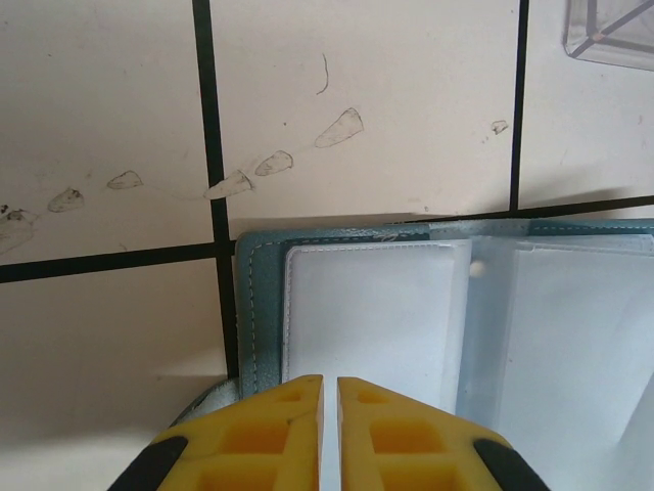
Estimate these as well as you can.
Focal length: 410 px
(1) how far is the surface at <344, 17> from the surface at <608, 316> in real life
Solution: 123 millimeters
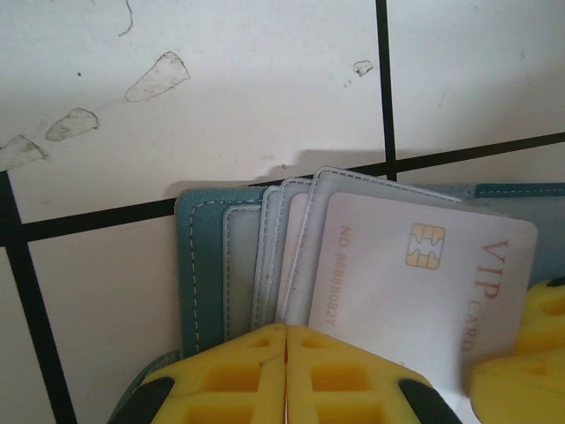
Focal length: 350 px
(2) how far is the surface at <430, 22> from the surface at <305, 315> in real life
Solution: 97 millimeters
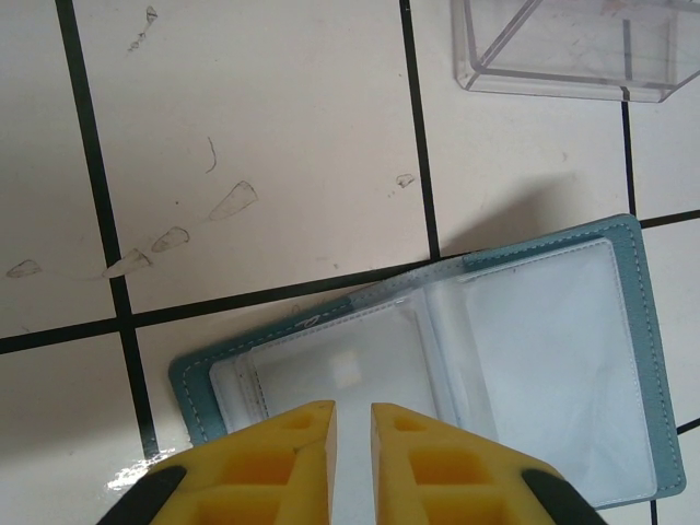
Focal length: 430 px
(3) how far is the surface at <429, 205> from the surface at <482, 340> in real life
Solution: 50 millimeters
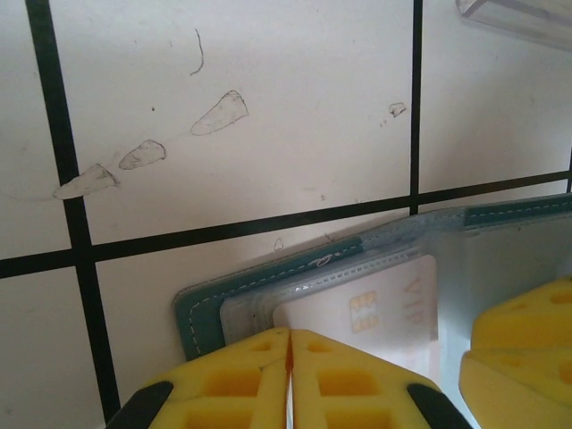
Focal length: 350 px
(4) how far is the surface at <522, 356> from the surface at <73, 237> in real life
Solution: 110 millimeters
